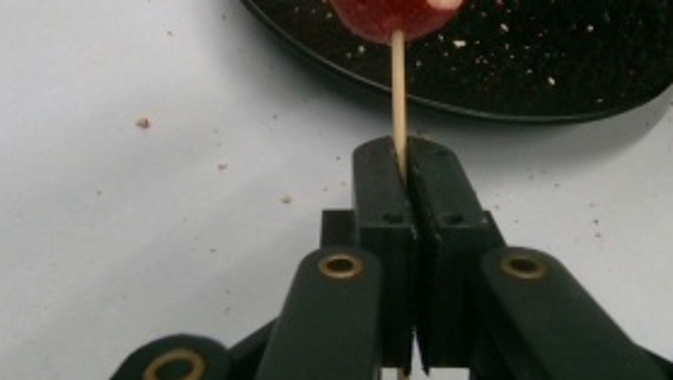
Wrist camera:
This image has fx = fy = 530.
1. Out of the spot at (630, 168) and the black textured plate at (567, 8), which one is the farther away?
black textured plate at (567, 8)
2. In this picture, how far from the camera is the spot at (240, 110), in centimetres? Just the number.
18.5
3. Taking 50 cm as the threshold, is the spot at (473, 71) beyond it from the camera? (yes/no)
no
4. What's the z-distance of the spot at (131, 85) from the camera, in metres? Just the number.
0.185
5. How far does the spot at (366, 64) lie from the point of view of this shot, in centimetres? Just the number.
17.9
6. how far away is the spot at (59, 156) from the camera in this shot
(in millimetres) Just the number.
165
